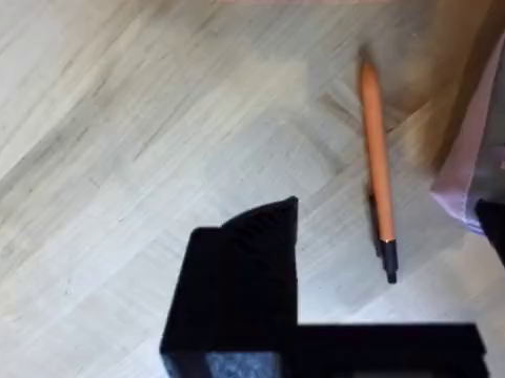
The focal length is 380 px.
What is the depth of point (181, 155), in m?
0.241
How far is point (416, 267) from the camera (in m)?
0.272
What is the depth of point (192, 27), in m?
0.219
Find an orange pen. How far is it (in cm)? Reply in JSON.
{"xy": [370, 92], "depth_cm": 22.7}
